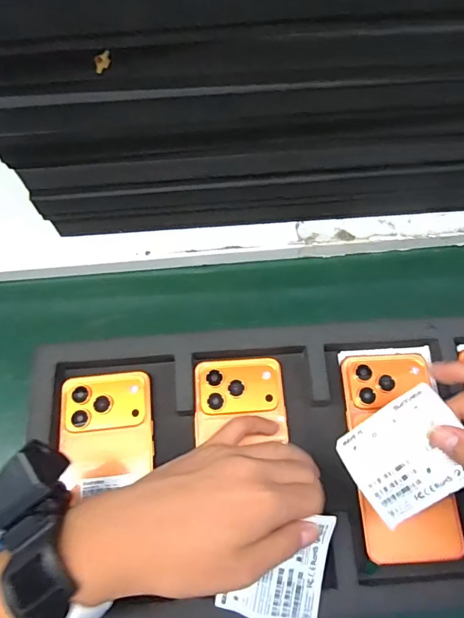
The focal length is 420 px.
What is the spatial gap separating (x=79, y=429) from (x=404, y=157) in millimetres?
359

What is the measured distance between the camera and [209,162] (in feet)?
1.170

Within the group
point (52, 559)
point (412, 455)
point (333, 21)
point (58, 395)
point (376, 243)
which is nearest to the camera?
point (52, 559)

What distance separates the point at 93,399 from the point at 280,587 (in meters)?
0.204

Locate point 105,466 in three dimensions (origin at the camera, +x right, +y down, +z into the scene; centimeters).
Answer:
(-10.2, 12.8, 33.8)

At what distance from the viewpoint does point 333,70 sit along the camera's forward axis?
28.5cm

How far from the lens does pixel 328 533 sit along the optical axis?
0.285 m

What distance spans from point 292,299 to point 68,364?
21.2cm

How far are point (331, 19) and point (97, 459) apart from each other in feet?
1.155

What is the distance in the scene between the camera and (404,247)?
0.422 metres

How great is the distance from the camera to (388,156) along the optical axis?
0.359 metres

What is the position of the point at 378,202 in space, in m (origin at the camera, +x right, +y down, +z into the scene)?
(0.143, -0.103, 0.413)

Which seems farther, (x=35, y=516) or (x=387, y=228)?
(x=387, y=228)

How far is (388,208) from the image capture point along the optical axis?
0.422 m

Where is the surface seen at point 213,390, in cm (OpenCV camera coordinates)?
(-1.6, 7.1, 36.0)

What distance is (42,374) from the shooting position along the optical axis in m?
0.353

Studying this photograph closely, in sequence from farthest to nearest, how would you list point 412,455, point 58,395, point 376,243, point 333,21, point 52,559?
point 376,243, point 58,395, point 412,455, point 333,21, point 52,559

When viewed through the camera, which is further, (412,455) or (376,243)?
(376,243)

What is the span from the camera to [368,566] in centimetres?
31.0

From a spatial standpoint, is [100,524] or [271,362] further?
[271,362]

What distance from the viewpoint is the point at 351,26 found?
0.264 m

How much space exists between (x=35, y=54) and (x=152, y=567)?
1.008ft

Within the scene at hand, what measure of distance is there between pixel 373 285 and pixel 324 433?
0.153m
